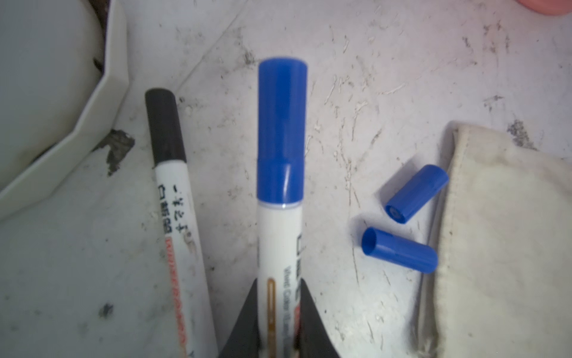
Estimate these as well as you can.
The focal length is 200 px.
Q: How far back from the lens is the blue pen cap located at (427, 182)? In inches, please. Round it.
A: 4 in
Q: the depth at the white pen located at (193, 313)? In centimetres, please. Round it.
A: 8 cm
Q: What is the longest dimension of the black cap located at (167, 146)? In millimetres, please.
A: 34 mm
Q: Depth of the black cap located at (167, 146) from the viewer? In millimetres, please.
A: 93 mm
